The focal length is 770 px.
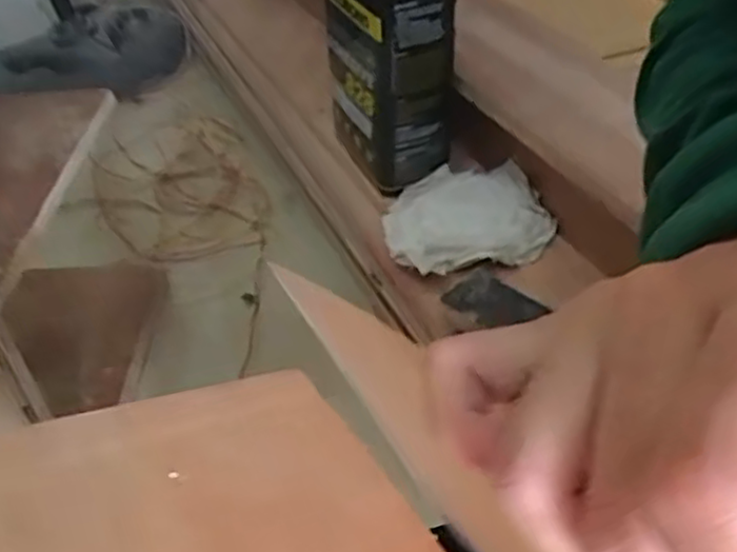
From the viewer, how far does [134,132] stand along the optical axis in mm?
1302

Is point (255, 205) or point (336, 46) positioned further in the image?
point (255, 205)

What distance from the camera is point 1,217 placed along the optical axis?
2.226 ft

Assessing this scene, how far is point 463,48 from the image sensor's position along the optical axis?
827 mm

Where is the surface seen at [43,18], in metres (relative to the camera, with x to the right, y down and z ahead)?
(-0.671, -0.532, 1.582)

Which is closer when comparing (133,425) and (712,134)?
(712,134)

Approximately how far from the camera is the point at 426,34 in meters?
0.755

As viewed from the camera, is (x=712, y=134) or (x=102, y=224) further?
(x=102, y=224)

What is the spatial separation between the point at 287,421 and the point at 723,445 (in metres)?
0.324

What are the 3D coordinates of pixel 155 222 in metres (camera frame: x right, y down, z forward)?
(-0.322, -0.080, 1.155)

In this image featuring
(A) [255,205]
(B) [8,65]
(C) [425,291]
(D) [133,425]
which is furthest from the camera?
(B) [8,65]

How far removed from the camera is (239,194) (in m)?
1.184

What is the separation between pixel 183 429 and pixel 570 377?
0.285m

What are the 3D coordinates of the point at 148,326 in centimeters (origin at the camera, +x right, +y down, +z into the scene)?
(-27.8, 6.3, 97.0)

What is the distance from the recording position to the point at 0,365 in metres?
0.617

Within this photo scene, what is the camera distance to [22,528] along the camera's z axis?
328 mm

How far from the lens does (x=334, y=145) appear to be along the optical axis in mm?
1003

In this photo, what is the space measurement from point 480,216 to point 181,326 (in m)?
0.416

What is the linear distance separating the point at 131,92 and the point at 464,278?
1121 millimetres

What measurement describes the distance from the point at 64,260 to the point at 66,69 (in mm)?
634

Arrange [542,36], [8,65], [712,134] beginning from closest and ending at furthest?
[712,134] → [542,36] → [8,65]

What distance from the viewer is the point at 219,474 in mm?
375
